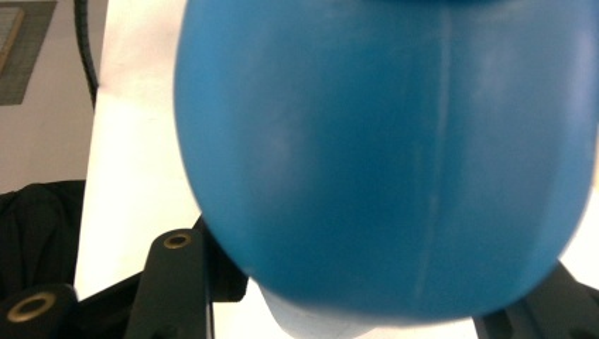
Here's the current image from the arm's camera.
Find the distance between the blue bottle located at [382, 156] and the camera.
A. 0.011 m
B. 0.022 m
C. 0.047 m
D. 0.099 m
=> C
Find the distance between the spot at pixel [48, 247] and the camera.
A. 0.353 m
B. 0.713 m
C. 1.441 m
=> A
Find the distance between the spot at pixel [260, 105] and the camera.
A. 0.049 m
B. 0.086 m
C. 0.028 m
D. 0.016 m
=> A
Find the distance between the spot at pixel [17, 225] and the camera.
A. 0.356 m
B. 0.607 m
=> A
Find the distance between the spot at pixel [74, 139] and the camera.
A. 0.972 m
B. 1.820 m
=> A
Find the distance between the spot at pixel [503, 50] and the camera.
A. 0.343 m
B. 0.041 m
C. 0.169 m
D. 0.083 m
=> B
